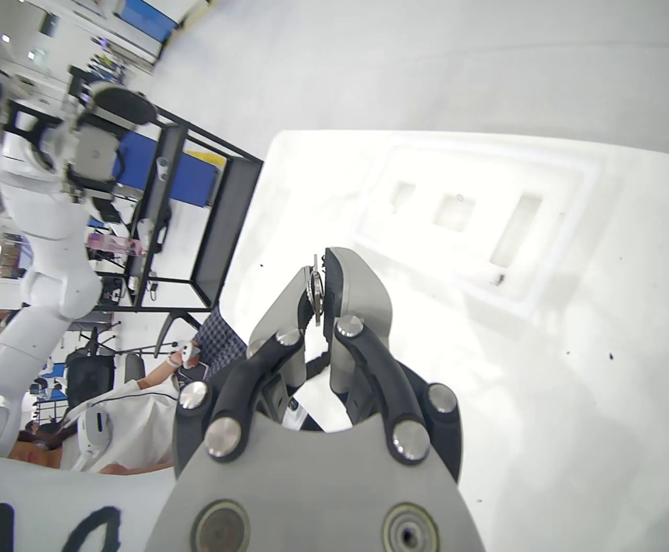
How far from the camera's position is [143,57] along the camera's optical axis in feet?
14.143

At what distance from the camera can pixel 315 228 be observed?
0.584 m

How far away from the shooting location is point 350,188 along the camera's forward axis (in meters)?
0.531

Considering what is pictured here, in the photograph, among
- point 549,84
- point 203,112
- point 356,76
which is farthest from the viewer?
point 203,112

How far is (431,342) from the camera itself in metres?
0.392

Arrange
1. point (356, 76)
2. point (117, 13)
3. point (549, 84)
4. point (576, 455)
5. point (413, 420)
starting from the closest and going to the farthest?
point (413, 420) → point (576, 455) → point (549, 84) → point (356, 76) → point (117, 13)

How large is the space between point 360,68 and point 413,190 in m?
1.391

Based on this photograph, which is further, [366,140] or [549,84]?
[549,84]

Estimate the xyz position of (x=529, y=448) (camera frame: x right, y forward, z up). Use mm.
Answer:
(263, 295, -238)

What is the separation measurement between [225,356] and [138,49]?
6.247 meters

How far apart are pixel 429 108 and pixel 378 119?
10.28 inches

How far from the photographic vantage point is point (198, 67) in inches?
125.63

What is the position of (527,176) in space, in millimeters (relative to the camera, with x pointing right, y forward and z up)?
(265, 314, 116)

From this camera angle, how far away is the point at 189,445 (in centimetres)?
6.0

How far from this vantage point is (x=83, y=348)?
311.2 centimetres

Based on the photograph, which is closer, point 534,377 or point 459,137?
point 534,377

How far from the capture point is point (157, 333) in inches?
107.64

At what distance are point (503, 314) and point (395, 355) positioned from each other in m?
0.179

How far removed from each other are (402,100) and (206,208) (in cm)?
201.0

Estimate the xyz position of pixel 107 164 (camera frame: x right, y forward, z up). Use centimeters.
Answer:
(-25.4, 27.5, 11.6)

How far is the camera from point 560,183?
28.9cm

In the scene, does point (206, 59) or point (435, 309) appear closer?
point (435, 309)

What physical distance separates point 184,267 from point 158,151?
172.0cm
